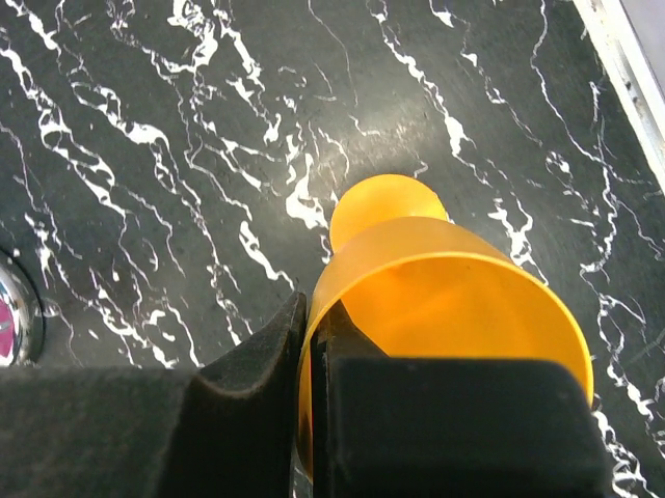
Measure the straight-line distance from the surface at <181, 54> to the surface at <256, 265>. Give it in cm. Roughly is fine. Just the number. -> 17
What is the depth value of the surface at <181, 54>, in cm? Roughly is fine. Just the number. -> 31
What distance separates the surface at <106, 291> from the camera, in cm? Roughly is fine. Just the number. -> 35
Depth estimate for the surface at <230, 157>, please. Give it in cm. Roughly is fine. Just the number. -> 32
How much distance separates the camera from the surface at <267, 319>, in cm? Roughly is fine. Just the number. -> 34
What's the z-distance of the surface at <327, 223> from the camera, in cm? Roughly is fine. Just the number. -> 32
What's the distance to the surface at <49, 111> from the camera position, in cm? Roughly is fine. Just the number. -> 32
